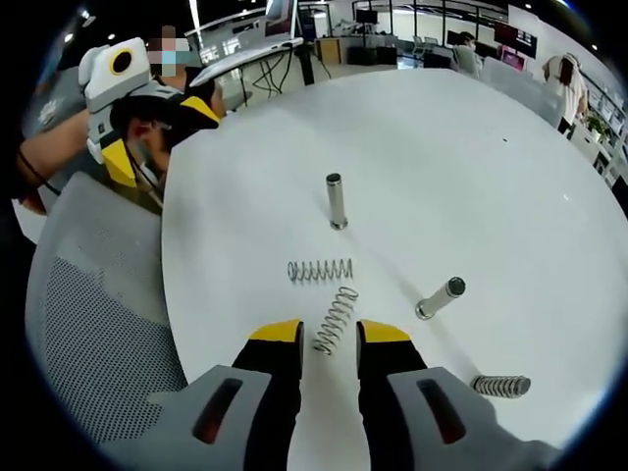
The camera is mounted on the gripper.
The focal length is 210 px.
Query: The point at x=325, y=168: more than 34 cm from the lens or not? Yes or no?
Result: No
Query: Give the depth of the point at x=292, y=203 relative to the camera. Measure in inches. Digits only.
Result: 8.5
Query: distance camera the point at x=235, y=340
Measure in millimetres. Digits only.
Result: 139
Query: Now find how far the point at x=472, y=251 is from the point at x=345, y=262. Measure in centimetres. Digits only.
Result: 11.9
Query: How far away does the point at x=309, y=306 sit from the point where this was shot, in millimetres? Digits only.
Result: 151
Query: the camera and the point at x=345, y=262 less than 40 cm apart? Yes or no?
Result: Yes
